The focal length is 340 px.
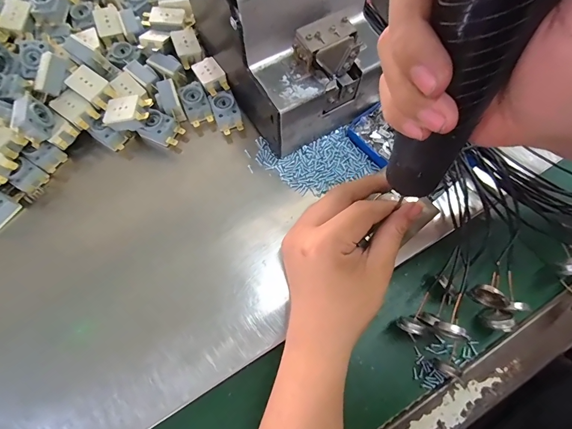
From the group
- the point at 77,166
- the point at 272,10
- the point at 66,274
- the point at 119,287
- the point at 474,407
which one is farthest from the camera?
the point at 119,287

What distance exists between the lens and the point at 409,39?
124mm

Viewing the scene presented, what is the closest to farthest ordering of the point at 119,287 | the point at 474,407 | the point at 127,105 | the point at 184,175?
the point at 474,407, the point at 127,105, the point at 119,287, the point at 184,175

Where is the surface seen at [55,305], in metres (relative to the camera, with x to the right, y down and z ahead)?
(-0.254, 0.100, 0.368)

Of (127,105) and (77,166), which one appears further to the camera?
(77,166)

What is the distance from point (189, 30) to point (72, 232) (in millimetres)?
285

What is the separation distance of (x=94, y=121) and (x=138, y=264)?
0.219 meters

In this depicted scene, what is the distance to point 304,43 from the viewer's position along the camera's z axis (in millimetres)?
268

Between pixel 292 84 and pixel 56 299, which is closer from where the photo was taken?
pixel 292 84

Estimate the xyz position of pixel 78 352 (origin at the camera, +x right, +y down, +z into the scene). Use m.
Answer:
(-0.221, 0.147, 0.358)

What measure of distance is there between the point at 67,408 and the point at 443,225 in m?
0.365

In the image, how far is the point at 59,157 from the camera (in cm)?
33.9

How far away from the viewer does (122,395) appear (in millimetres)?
274

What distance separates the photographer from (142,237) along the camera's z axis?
0.499 metres

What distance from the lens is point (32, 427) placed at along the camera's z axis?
263 millimetres

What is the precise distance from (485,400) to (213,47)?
43.2 centimetres

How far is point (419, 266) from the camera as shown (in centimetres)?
33.6

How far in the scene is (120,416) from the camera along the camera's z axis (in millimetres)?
271

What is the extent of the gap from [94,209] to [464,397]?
47.4 cm

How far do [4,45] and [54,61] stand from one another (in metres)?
0.091

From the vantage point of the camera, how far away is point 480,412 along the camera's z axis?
0.286 metres

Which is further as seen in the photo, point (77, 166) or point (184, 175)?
point (184, 175)

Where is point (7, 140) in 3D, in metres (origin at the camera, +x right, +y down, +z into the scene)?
(-0.262, -0.070, 0.315)
